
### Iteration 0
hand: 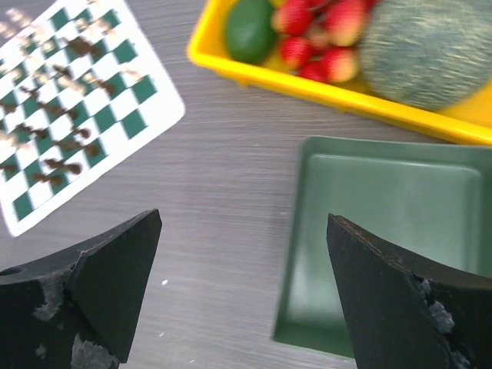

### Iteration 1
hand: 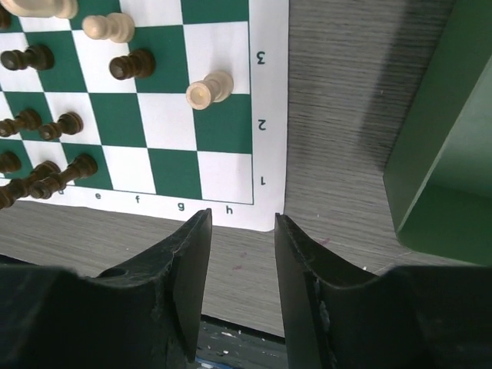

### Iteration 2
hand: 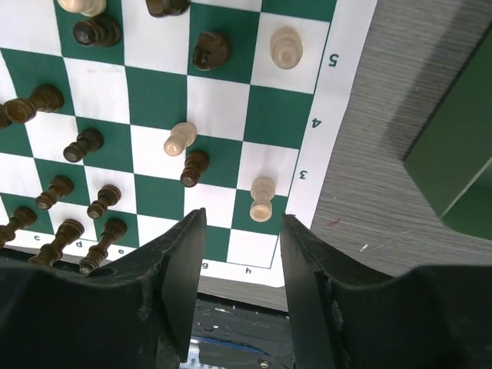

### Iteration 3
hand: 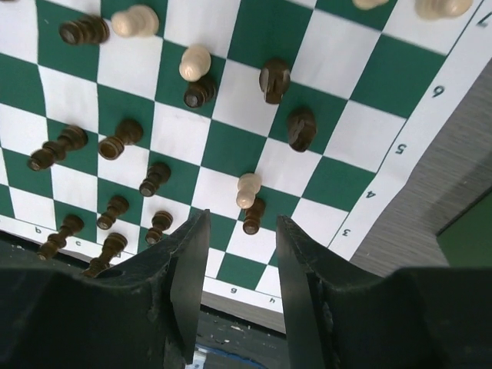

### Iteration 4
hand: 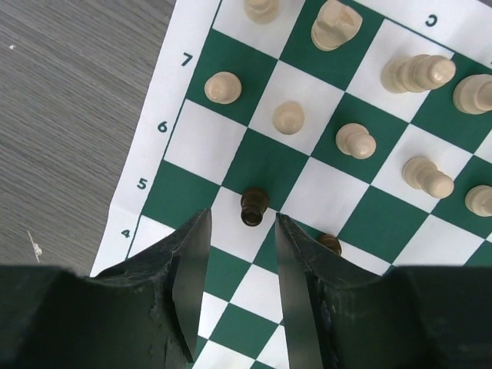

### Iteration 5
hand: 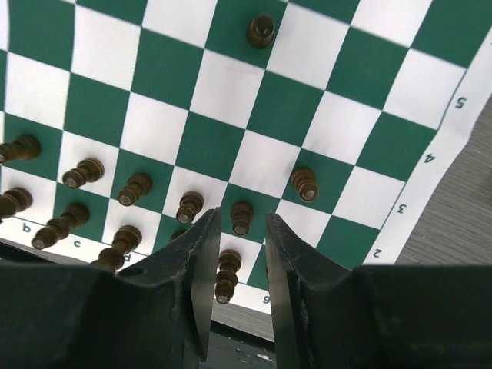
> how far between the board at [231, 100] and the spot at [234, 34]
Going straight from the board at [231, 100] to the spot at [234, 34] covers 3.6 cm.
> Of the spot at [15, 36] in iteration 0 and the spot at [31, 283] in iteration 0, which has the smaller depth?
For the spot at [15, 36] in iteration 0 versus the spot at [31, 283] in iteration 0, closer to the camera is the spot at [31, 283] in iteration 0.
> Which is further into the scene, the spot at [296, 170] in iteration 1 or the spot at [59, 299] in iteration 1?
Between the spot at [296, 170] in iteration 1 and the spot at [59, 299] in iteration 1, the object deeper in the scene is the spot at [296, 170] in iteration 1.
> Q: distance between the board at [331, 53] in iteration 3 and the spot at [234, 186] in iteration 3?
From the board at [331, 53] in iteration 3 to the spot at [234, 186] in iteration 3 it is 10.4 cm.
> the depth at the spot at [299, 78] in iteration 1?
Along the camera's viewing axis, the spot at [299, 78] in iteration 1 is 16.2 cm out.
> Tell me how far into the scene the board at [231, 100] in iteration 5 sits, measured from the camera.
The board at [231, 100] in iteration 5 is at a depth of 18.1 cm.
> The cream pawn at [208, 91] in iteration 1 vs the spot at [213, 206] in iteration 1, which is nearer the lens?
Between the spot at [213, 206] in iteration 1 and the cream pawn at [208, 91] in iteration 1, the nearer to the camera turns out to be the cream pawn at [208, 91] in iteration 1.
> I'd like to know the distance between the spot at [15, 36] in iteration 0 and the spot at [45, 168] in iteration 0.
The distance separating the spot at [15, 36] in iteration 0 and the spot at [45, 168] in iteration 0 is roughly 26.7 cm.
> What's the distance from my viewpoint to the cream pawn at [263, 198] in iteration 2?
The image puts the cream pawn at [263, 198] in iteration 2 at a depth of 19.0 cm.
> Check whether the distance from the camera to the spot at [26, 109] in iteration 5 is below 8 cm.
No.
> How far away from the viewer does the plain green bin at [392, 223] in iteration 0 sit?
Along the camera's viewing axis, the plain green bin at [392, 223] in iteration 0 is 31.7 cm out.
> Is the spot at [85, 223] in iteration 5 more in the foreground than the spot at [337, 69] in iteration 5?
No.
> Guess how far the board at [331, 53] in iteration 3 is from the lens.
The camera is separated from the board at [331, 53] in iteration 3 by 16.1 cm.
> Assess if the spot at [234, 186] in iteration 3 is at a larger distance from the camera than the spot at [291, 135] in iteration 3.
Yes.
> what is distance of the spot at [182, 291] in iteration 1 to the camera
Seen from the camera, the spot at [182, 291] in iteration 1 lies at a depth of 8.5 cm.
